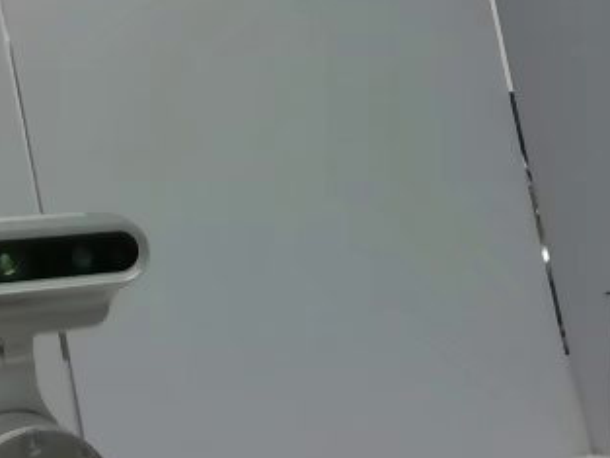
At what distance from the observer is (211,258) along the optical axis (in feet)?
2.960

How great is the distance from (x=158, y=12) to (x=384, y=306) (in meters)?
0.295

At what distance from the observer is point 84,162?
871 mm

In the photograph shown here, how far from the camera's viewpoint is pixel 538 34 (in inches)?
37.85

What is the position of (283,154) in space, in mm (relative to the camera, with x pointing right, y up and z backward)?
(-17, 59, -932)

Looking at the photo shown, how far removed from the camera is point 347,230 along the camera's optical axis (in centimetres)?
94.8

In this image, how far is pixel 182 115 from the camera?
2.962 ft

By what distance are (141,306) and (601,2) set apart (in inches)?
16.26

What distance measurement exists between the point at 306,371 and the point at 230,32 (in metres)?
0.272

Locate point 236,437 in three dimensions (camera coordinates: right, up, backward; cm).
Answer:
(-5.1, -15.6, -89.5)

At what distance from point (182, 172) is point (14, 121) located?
0.429 feet

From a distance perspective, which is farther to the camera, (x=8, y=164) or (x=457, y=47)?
(x=457, y=47)

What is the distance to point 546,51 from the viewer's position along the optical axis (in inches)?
37.72

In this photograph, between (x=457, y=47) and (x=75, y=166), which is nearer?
(x=75, y=166)

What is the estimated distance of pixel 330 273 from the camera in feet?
3.078

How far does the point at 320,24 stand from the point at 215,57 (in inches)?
3.79

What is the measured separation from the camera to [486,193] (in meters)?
0.997

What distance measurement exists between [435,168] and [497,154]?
61 mm

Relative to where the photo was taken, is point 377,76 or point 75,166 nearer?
point 75,166

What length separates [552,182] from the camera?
985 mm

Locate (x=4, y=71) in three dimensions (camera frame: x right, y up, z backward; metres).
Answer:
(-0.219, 0.115, -0.853)
